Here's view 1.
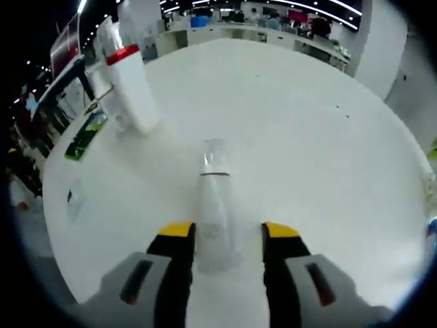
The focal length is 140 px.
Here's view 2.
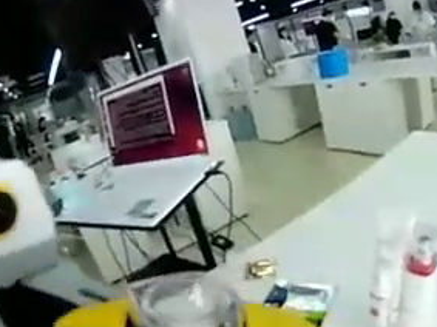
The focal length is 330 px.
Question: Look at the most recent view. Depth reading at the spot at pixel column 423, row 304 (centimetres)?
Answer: 32.5 cm from the camera.

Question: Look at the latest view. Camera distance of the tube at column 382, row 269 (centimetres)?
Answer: Around 36.2 cm.

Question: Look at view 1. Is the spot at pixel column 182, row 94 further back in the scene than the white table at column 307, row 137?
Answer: Yes

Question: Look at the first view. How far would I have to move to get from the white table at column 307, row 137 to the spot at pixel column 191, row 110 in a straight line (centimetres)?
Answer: 18.4 cm

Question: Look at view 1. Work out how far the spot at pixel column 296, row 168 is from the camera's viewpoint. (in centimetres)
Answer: Maybe 15.6 cm.

